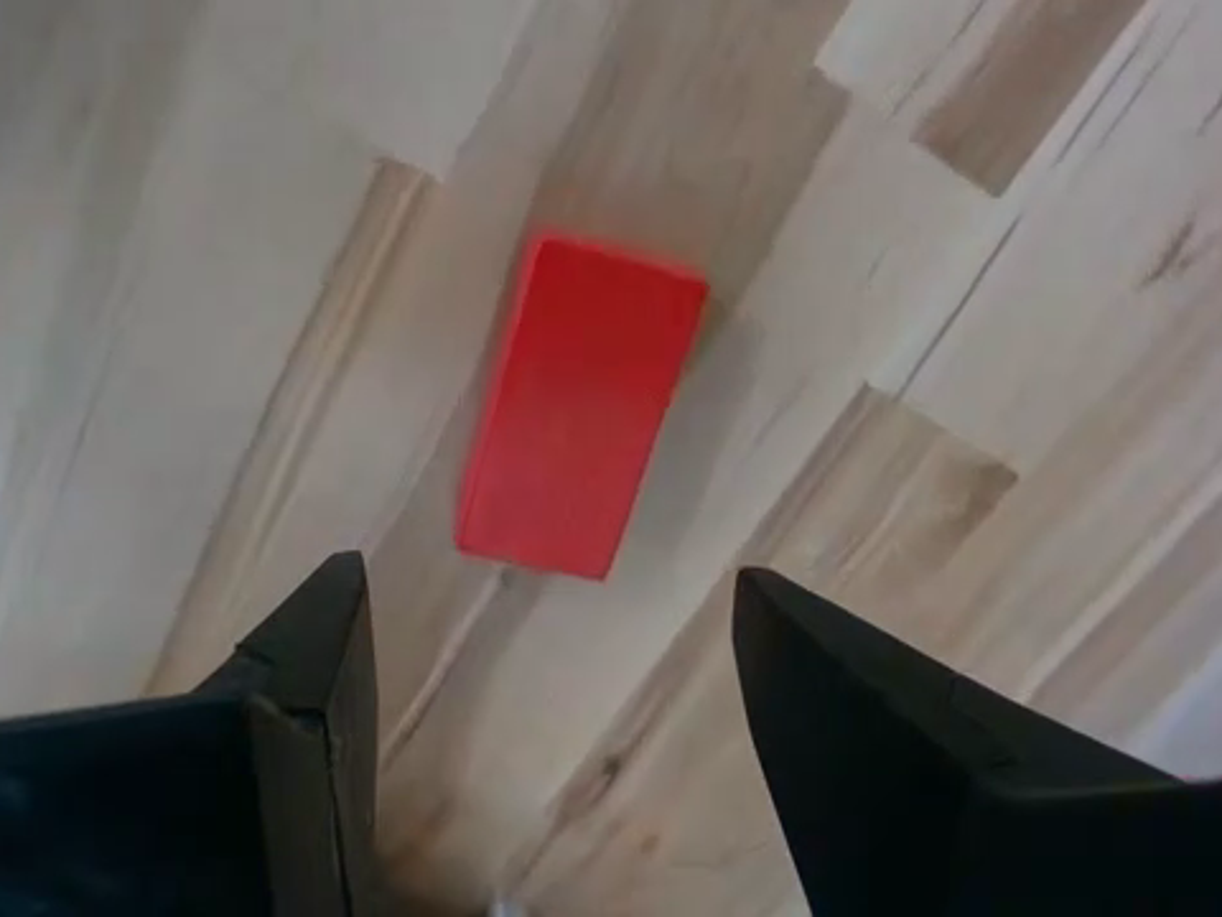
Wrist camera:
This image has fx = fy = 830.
physical length of the red bar: 6.2 cm
true width of the red bar: 3.1 cm
distance camera to the red bar: 14.6 cm
